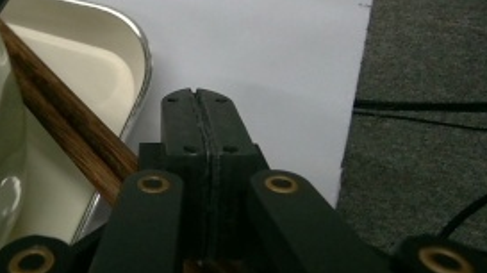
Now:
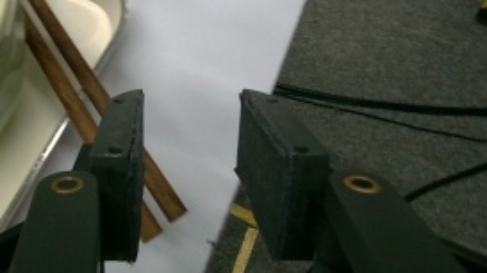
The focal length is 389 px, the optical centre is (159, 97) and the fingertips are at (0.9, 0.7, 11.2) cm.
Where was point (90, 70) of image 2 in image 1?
[114, 135]
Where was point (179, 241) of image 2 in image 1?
out of view
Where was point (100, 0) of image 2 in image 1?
[116, 47]
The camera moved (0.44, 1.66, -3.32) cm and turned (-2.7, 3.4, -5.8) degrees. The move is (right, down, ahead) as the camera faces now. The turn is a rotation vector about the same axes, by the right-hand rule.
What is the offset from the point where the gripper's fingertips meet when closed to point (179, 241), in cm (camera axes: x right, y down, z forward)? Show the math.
Same point in image 1: out of view, so can't triangulate
Depth by eye ≈ 13.8 cm
Right of the camera = (x − centre x) × depth / focal length = (179 − 159) × 13.8 / 389 = 0.7 cm
Down from the camera = (y − centre y) × depth / focal length = (241 − 97) × 13.8 / 389 = 5.1 cm
From the fingertips = (right, down, depth) − fingertips = (0.7, 5.1, 13.8) − (0.9, 0.7, 11.2) = (-0.2, 4.4, 2.6) cm
Between the fingers? no
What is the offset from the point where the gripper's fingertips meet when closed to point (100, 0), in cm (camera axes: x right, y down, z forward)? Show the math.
Same point in image 1: (116, 47)
Lens distortion: small
Without the rotation = (116, 47) rotated by (2.7, -3.4, 5.8) degrees = (98, 22)
Shift in y = 22 − 0 = 22 px
Pixels from centre = 22 − 97 = -75 px
Depth = (focal length × move down − pixels from centre × move ahead) / shift = (389 × 1.66 − (-75) × (-3.32)) / 22 = (645.74 − 249) / 22 = 396.74 / 22 = 18.0 cm
Right of the camera = (x − centre x) × depth / focal length = (100 − 159) × 18.0 / 389 = -2.7 cm
Down from the camera = (y − centre y) × depth / focal length = (0 − 97) × 18.0 / 389 = -4.5 cm
From the fingertips = (right, down, depth) − fingertips = (-2.7, -4.5, 18.0) − (0.9, 0.7, 11.2) = (-3.6, -5.2, 6.8) cm
Between the fingers? no
